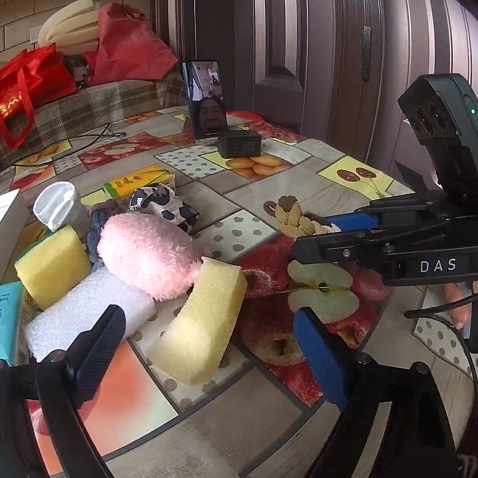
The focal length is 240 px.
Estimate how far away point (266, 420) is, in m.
0.102
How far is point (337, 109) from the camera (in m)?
0.410
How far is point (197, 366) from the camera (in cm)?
10.4
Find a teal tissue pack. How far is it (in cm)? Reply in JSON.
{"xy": [16, 305], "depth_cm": 12.1}
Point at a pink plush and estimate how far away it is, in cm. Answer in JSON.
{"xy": [147, 251], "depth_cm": 13.1}
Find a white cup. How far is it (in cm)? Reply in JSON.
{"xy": [58, 206], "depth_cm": 15.5}
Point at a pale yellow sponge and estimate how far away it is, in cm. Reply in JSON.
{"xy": [189, 351], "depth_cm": 10.7}
